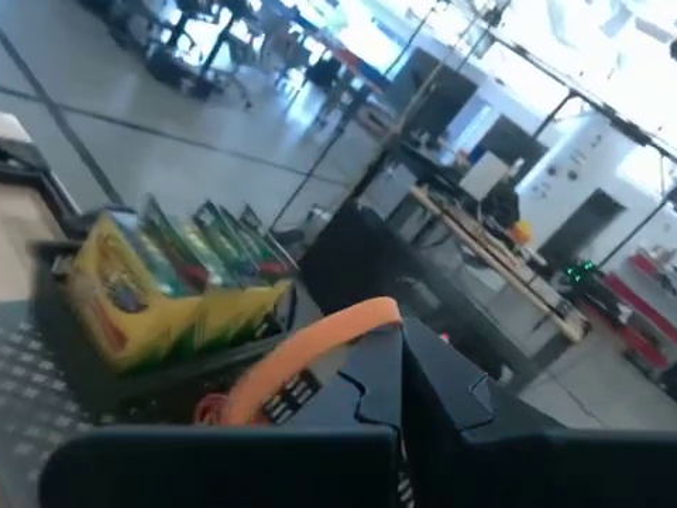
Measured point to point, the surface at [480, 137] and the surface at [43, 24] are 328 centimetres apart.
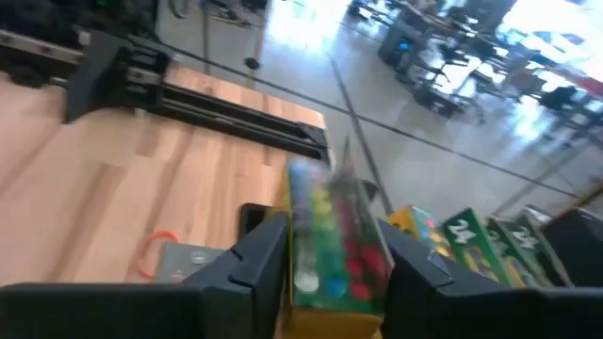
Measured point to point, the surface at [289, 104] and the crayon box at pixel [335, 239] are 63 centimetres apart.
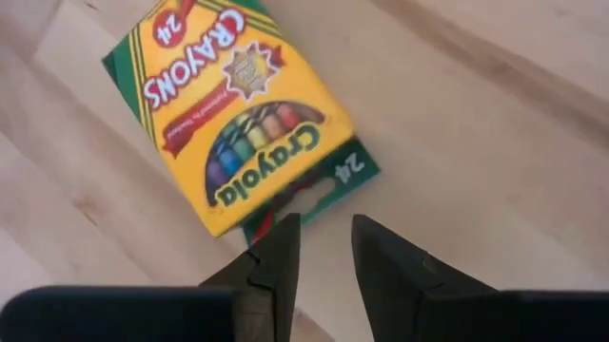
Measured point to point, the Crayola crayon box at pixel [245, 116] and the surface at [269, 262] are 7 centimetres apart.
